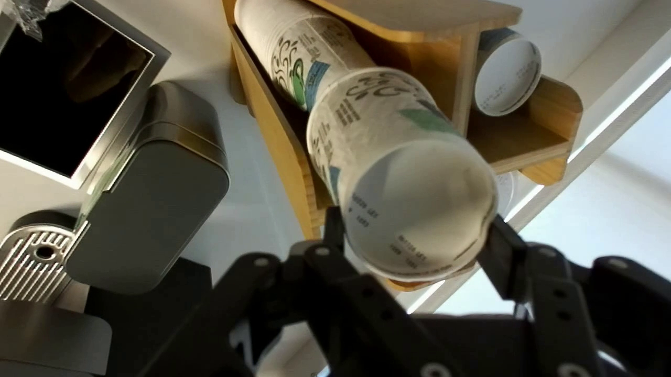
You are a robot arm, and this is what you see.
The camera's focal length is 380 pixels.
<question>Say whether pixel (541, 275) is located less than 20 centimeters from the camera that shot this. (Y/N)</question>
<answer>Y</answer>
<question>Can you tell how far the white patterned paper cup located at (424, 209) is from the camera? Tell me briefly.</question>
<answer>Depth: 15.5 centimeters.</answer>
